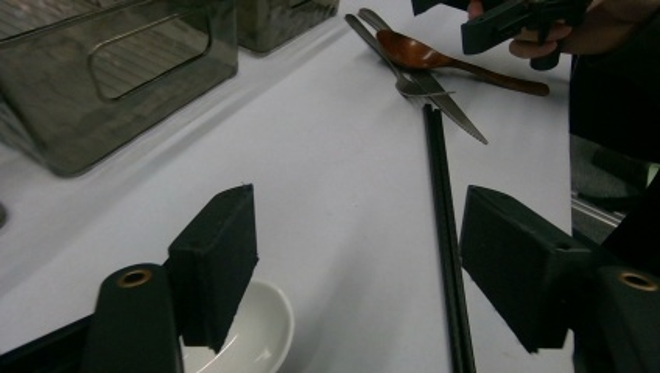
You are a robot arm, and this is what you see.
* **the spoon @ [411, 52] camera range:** 30.9 centimetres
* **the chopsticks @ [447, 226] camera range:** 20.2 centimetres
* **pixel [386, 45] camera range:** 30.7 centimetres
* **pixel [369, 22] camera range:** 37.3 centimetres
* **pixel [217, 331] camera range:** 7.2 centimetres
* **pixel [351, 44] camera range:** 33.7 centimetres
